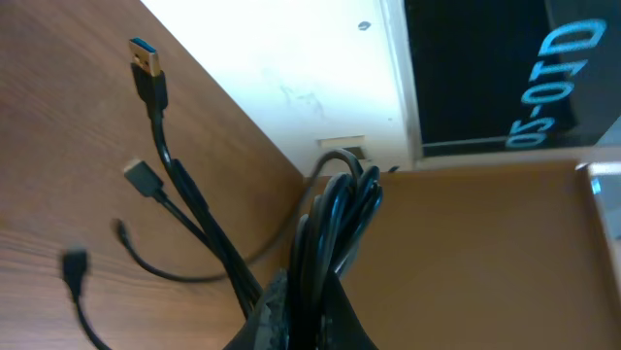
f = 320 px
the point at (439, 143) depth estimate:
90 cm
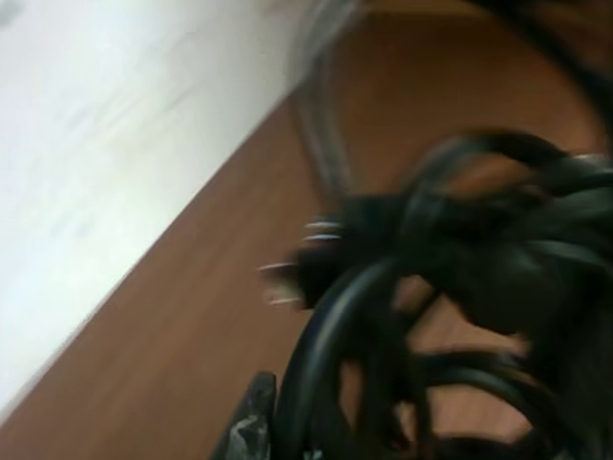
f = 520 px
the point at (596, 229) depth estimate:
13 cm
